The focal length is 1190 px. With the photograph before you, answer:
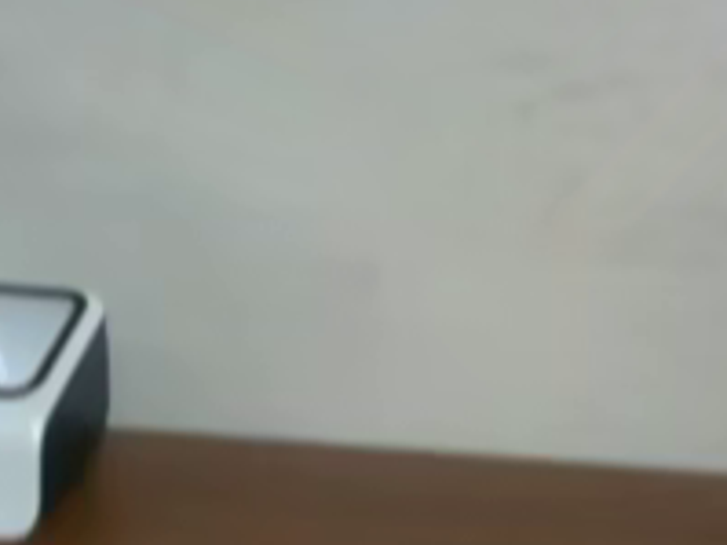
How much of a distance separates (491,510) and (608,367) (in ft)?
0.335

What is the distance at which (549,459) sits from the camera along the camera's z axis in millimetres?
645

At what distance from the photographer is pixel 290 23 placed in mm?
600

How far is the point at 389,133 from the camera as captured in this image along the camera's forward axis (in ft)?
1.993

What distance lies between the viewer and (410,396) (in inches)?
25.35

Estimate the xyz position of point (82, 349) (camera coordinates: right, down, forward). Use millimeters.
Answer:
(-137, 38, 572)

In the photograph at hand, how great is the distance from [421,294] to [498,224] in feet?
0.177

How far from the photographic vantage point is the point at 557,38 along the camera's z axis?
587 mm

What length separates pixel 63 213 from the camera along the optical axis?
2.100ft

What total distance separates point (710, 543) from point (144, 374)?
0.313m

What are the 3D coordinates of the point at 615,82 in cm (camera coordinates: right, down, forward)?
(12.0, -8.9, 58.9)

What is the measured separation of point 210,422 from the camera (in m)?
0.662

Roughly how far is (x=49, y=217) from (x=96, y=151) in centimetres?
4.6

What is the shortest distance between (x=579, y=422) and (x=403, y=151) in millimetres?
172

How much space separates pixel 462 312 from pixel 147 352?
0.175 metres

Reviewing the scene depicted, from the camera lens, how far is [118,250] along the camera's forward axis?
2.106 ft

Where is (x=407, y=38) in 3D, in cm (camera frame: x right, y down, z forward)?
(2.1, -11.2, 59.5)

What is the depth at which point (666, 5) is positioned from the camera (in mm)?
577
